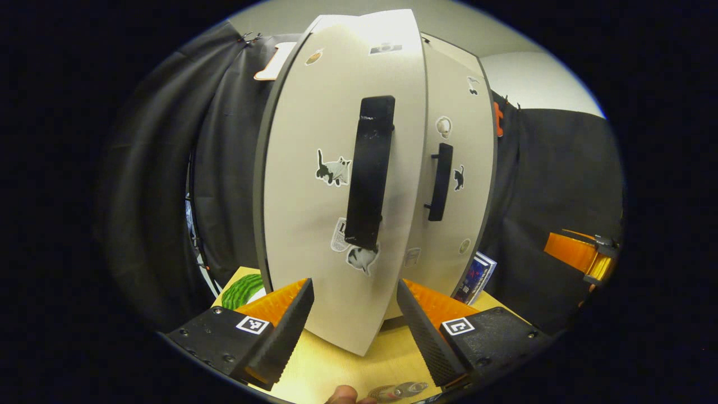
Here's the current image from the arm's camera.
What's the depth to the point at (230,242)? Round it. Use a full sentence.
From the viewpoint of this photo, the point at (230,242) is 62 cm away.
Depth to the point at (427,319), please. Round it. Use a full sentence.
The point at (427,319) sits 7 cm from the camera.
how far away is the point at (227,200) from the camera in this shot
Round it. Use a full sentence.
From where the picture was taken, the point at (227,200) is about 58 cm away.
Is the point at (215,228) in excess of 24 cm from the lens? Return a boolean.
True
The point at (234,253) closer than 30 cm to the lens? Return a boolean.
False
